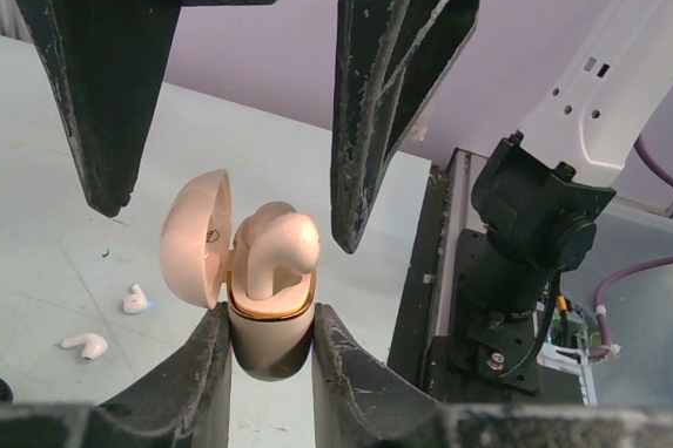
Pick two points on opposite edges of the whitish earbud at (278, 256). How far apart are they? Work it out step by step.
Actual size ≈ 1.6 cm
Edges: (249, 256), (318, 256)
Apparent size = 318 - 249 = 69 px
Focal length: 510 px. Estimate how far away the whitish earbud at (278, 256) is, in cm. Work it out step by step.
Depth = focal length * actual size / apparent size = 510 * 1.6 / 69 = 11.8 cm
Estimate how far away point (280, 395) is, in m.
0.351
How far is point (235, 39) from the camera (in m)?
0.708
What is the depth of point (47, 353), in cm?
34.7
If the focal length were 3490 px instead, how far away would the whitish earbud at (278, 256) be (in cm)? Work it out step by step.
Depth = focal length * actual size / apparent size = 3490 * 1.6 / 69 = 80.9 cm
